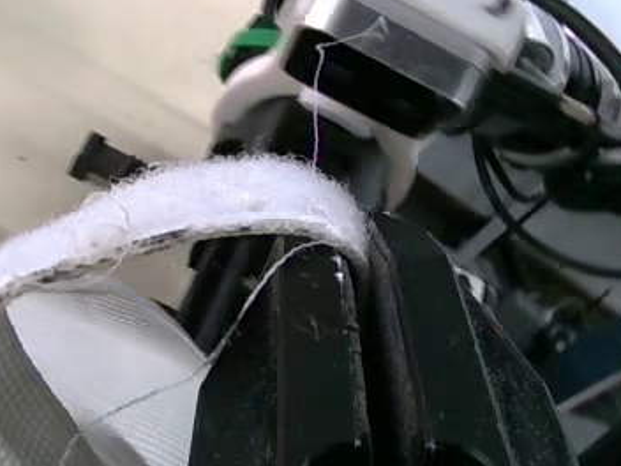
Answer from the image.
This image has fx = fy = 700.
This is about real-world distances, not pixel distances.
What's the distance between the spot at (99, 80) and the spot at (186, 230)? A rough figure will do.
10 in
What's the distance between the spot at (179, 143) and the spot at (422, 34)? A rough figure will do.
7 in
What's the distance between the spot at (142, 94) and the spot at (159, 341)? A rough figure will do.
8 in
Estimate depth: the spot at (99, 80). A rough figure will do.
12 in
Say which is more distant from the camera: the spot at (179, 143) or the spot at (332, 378).
The spot at (179, 143)
Has the spot at (142, 94) got more than 7 in of space between it and the camera?
Yes
Of the spot at (186, 230) and the spot at (422, 34), which has the smaller depth?
The spot at (186, 230)
